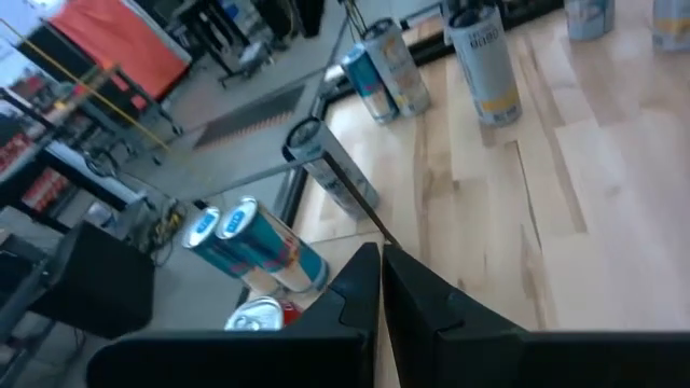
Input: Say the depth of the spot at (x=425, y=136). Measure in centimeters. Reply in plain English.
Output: The range from the camera to the spot at (x=425, y=136) is 55.6 cm.
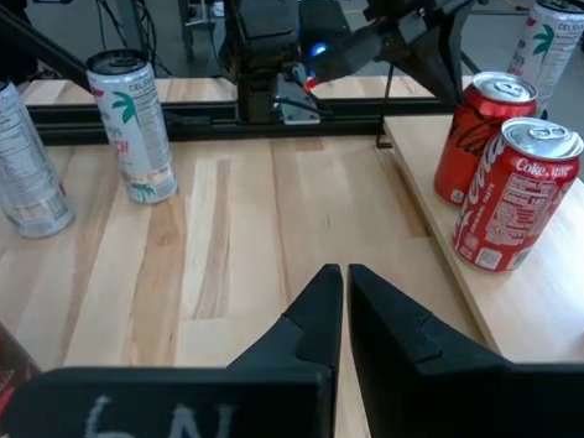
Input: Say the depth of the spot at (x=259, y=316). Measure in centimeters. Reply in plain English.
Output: The range from the camera to the spot at (x=259, y=316) is 36.4 cm.
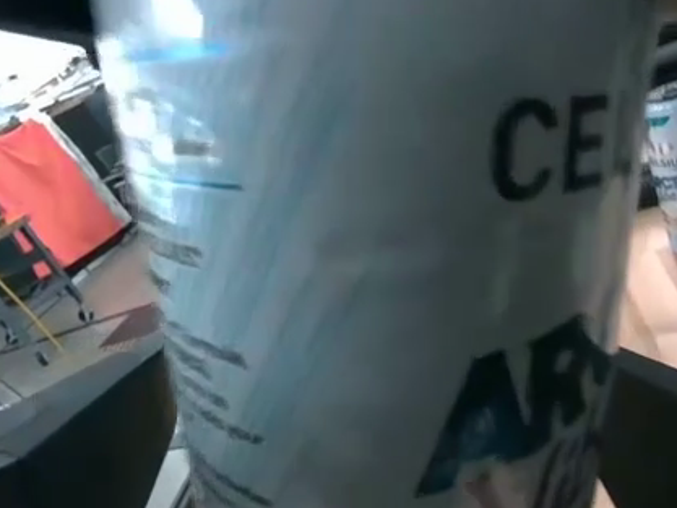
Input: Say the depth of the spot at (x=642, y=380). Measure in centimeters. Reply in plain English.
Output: The range from the camera to the spot at (x=642, y=380) is 8.2 cm.
